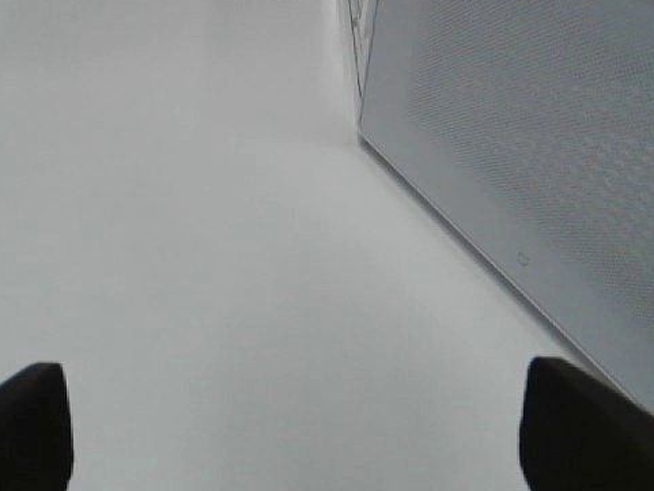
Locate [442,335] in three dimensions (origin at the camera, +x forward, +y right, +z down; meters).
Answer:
(0.413, 0.070, 0.054)

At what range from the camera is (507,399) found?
0.387 meters

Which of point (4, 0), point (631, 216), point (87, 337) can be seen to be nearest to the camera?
point (631, 216)

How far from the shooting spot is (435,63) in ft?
1.377

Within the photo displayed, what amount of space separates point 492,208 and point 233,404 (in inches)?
7.93

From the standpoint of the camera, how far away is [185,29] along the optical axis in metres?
0.620

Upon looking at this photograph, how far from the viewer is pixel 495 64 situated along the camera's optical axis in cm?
37.9

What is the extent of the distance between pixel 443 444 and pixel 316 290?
0.121 m

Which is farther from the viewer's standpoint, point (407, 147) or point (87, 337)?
point (407, 147)

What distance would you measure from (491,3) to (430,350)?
19.8 centimetres

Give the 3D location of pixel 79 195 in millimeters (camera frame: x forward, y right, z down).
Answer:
(469, -175, -36)

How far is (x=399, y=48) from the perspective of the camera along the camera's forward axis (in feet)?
1.452

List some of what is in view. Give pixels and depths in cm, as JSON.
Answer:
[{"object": "microwave door", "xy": [573, 139], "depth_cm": 35.5}]

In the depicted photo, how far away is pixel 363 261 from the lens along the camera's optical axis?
448mm

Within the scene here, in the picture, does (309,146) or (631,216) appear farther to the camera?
(309,146)

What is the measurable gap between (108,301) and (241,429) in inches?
4.70

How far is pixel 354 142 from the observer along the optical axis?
52.9 centimetres

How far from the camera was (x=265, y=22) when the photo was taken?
634 millimetres
